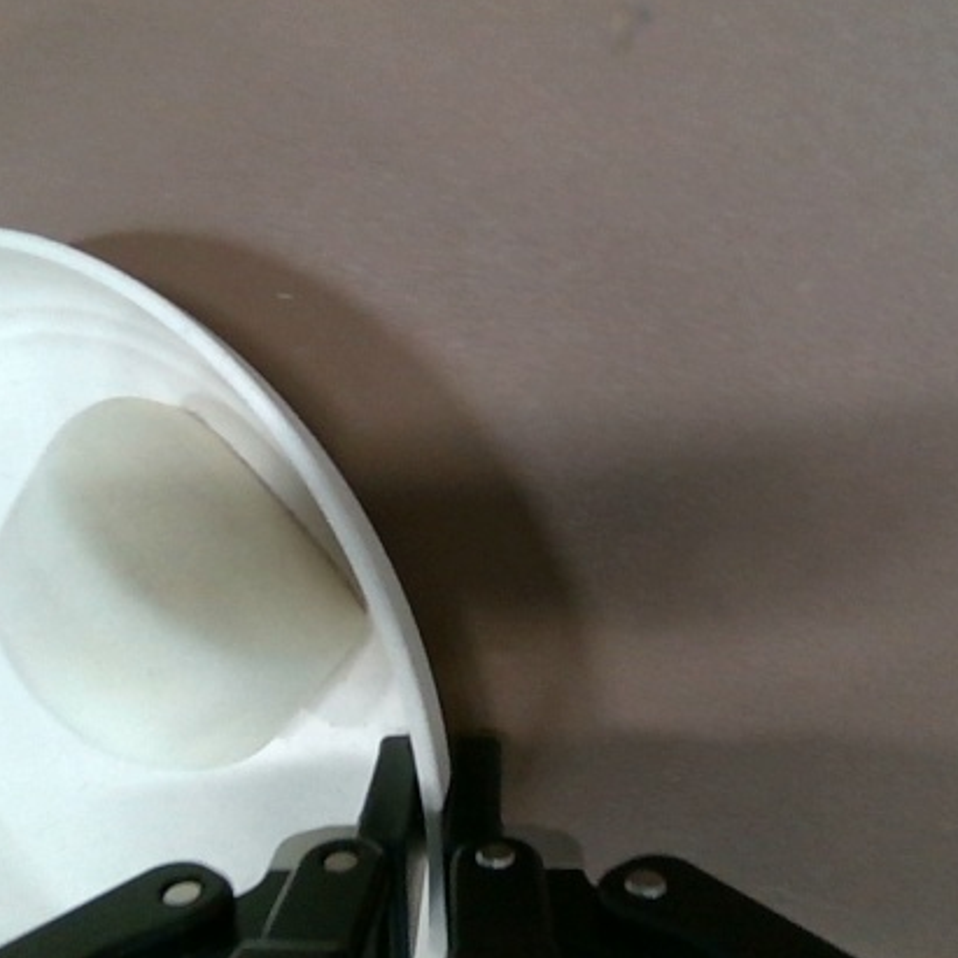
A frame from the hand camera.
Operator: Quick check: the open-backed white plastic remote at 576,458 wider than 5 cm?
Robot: not in this picture
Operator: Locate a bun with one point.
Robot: 168,600
